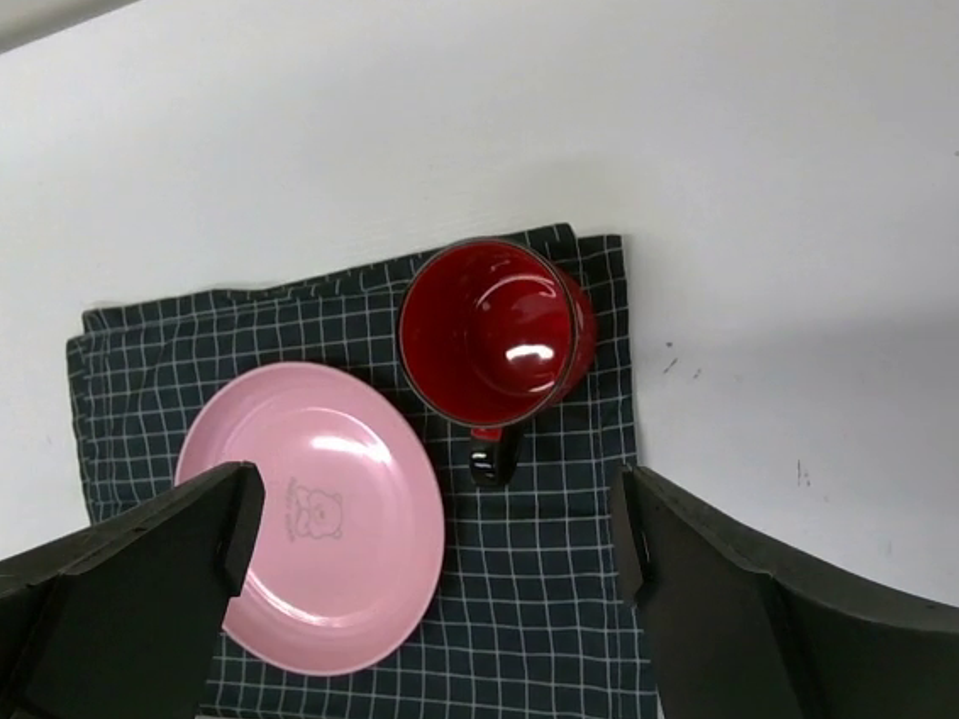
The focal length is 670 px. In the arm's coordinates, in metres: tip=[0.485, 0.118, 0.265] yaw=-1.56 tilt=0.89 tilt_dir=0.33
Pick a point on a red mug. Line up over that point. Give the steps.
Red mug: pixel (493, 341)
Where the gripper would land: (605, 414)
Gap right in the image ~ -0.064 m
Gap up in the image ~ 0.040 m
Image right, in the arm's axes = (cos(yaw), sin(yaw)) = (cos(-1.56), sin(-1.56)) = (0.011, -1.000)
Image up, in the arm's axes = (-sin(yaw), cos(yaw)) = (1.000, 0.011)
Move = gap right * image right + gap up * image up = -0.064 * (0.011, -1.000) + 0.040 * (1.000, 0.011) = (0.039, 0.064) m
Target = tip + move = (0.485, 0.118) + (0.039, 0.064) = (0.524, 0.182) m
Distance to move = sqrt(0.039**2 + 0.064**2) = 0.075 m
Lined up before moving (within 0.02 m)? 0.075 >= 0.02, so no
